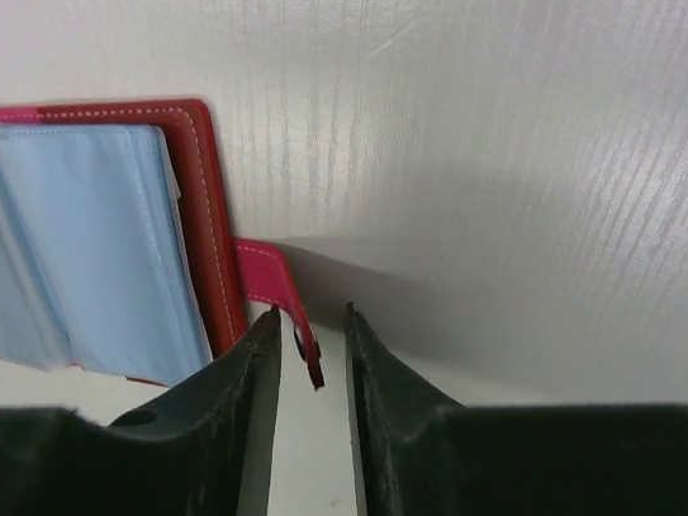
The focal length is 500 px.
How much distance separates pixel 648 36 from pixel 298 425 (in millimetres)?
152

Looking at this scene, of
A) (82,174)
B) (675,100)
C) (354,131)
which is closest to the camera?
(675,100)

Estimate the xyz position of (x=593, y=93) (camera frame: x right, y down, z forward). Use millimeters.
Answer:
(52, -35, 105)

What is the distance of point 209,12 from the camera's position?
122 mm

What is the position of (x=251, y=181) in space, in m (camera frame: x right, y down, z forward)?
(-0.026, -0.021, 0.140)

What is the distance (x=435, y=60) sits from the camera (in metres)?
0.11

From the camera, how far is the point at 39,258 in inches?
6.69

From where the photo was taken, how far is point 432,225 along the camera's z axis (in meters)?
0.13

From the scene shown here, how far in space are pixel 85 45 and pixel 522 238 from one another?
0.13 m

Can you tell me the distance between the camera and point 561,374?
13.7 centimetres

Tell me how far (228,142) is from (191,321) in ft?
0.19

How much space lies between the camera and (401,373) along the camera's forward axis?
3.82 inches

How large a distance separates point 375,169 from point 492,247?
0.117ft

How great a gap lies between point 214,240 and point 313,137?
0.148ft

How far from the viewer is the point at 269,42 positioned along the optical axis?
12.1 cm

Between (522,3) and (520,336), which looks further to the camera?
(520,336)

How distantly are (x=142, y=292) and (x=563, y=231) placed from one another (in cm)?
12.6

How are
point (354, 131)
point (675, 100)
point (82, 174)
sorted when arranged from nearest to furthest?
point (675, 100)
point (354, 131)
point (82, 174)

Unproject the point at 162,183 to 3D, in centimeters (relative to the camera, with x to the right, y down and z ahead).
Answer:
(-5.1, -2.1, 13.9)

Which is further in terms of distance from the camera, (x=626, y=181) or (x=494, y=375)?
(x=494, y=375)

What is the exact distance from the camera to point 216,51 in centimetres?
12.6

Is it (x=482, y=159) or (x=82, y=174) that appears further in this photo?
(x=82, y=174)

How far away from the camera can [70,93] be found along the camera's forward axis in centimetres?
14.5
